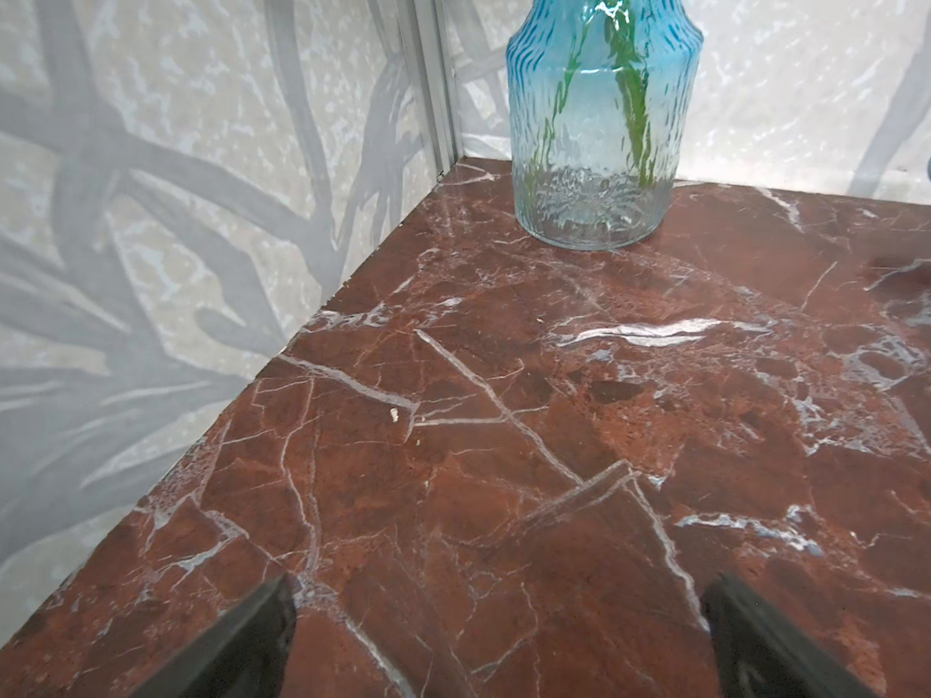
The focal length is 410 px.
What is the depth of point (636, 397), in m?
0.22
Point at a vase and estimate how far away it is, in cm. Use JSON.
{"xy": [603, 55], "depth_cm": 24.6}
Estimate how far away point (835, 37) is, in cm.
30.2
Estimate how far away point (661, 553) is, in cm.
17.2
